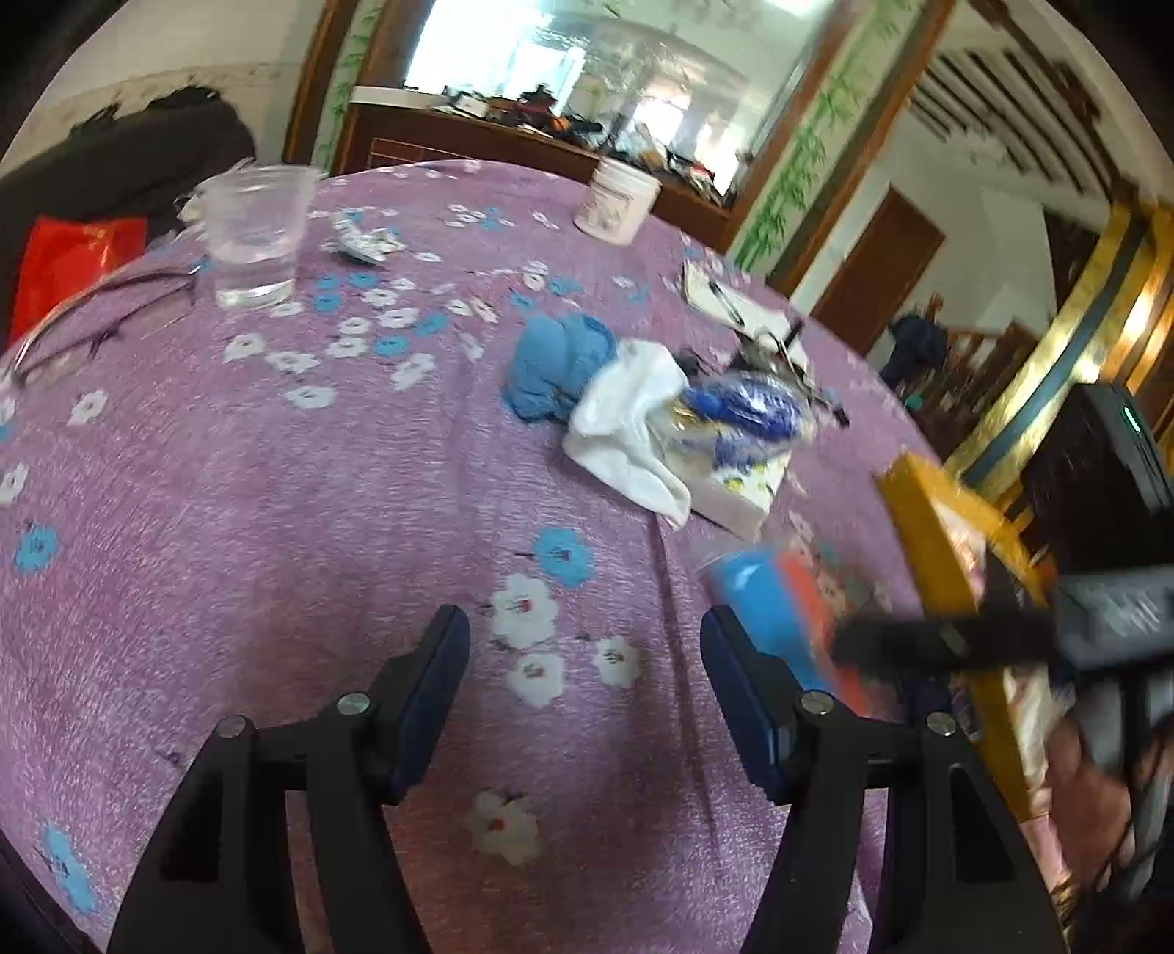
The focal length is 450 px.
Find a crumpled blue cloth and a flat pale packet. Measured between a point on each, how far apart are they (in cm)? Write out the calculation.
Crumpled blue cloth: at (555, 364), depth ≈ 19.1 cm
Flat pale packet: at (742, 492), depth ≈ 19.4 cm
Offset across the image ≈ 10.1 cm
Depth offset = 19.4 − 19.1 = 0.3 cm
Total distance = √(offset across the image² + depth offset²) = √(10.1² + 0.3²) = 10.1 cm
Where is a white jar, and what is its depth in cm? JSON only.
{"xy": [617, 199], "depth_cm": 49.0}
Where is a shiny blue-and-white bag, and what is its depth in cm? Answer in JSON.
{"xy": [742, 412], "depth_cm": 19.2}
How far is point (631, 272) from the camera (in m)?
0.461
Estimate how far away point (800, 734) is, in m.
0.068
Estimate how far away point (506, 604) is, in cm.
14.3
